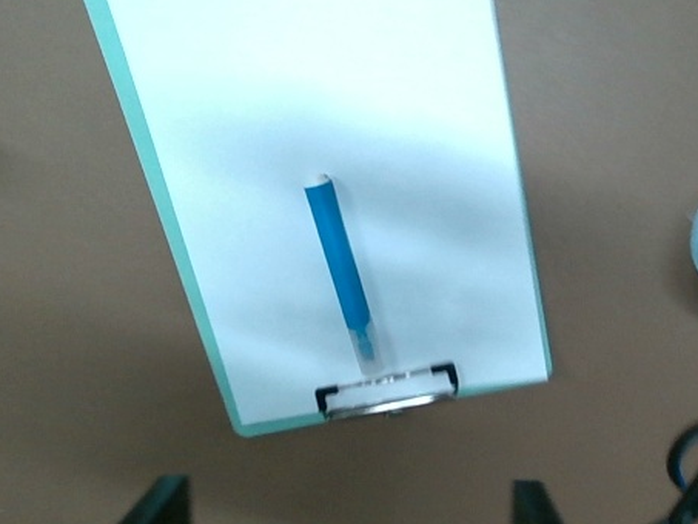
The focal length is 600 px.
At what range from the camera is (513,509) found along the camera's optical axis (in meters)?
0.142

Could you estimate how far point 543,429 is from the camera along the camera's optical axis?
0.398 meters

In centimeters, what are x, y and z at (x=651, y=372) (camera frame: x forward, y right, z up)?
(37.9, 20.1, -7.3)

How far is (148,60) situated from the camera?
0.358m

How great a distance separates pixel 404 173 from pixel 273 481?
0.240 metres

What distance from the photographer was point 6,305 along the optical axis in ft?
1.348

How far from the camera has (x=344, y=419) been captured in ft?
1.349

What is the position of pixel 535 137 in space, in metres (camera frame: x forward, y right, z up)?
(0.347, 0.111, 0.073)

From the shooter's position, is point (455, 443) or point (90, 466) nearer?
point (455, 443)

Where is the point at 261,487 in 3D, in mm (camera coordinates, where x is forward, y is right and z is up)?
(432, -63, -164)

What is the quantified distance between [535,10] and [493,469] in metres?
0.299

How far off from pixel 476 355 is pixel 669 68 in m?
0.207

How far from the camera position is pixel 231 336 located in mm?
400

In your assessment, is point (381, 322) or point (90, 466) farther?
point (90, 466)

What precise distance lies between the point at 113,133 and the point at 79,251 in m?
0.081

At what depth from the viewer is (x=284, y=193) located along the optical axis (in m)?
0.371

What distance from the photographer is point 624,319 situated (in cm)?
37.2

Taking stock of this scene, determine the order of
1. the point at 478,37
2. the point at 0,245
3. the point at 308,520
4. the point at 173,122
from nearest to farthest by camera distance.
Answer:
1. the point at 478,37
2. the point at 173,122
3. the point at 0,245
4. the point at 308,520

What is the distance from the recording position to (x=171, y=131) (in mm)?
367

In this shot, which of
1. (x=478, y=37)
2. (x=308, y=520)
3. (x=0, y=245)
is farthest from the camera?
(x=308, y=520)

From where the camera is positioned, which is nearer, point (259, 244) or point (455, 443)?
point (259, 244)

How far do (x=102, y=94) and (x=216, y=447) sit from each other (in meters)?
0.244

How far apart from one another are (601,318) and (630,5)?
0.611ft
